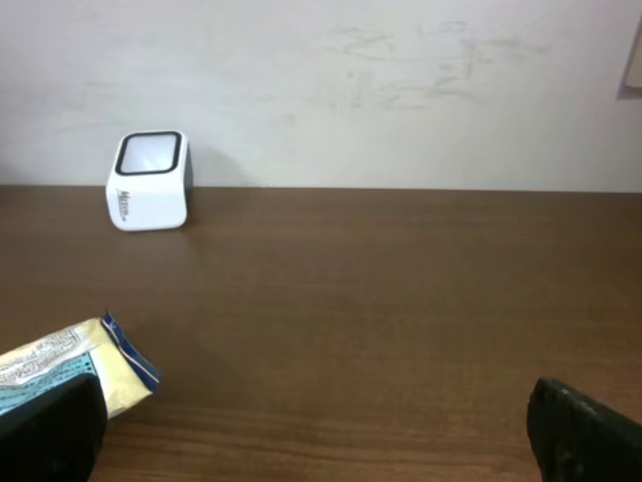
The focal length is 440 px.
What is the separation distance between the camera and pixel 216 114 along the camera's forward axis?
0.586m

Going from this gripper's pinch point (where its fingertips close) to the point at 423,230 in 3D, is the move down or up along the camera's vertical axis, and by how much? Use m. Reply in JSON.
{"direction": "up", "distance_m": 0.046}

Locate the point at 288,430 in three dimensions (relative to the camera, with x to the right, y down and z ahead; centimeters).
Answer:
(-2.1, 12.3, 28.1)

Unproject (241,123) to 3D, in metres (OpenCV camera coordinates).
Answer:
(-0.109, -0.160, 0.590)

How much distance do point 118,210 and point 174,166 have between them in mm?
83

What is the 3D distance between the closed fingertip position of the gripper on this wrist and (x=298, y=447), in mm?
200

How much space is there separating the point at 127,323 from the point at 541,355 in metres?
0.342

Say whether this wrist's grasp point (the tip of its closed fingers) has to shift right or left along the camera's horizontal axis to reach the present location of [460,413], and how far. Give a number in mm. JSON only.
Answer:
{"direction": "right", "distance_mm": 95}

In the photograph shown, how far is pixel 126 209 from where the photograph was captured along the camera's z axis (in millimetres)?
504

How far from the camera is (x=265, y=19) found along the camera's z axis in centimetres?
52.2

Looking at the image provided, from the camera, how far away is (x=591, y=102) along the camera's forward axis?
21.44 inches

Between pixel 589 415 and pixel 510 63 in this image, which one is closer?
pixel 589 415

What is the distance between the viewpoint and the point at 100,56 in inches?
21.91

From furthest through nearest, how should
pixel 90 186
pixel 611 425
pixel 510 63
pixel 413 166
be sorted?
pixel 90 186 > pixel 413 166 > pixel 510 63 > pixel 611 425

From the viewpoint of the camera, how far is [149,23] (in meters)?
0.532

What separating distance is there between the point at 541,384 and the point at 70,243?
0.530 meters

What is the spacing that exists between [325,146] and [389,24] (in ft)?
0.558

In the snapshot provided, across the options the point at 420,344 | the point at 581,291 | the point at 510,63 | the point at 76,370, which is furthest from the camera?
the point at 510,63

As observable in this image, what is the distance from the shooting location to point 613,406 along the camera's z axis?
0.297m

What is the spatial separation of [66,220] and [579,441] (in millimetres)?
607

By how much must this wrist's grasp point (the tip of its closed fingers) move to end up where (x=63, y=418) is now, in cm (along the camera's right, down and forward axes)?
(-4.6, -0.2, -1.6)

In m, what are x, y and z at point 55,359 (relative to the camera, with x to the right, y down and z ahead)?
(-0.178, 0.079, 0.286)

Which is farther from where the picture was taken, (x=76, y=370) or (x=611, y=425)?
(x=76, y=370)

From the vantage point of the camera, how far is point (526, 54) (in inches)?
20.54

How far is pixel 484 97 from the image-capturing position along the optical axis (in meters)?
0.550

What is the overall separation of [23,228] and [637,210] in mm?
778

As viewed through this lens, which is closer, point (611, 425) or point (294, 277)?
point (611, 425)
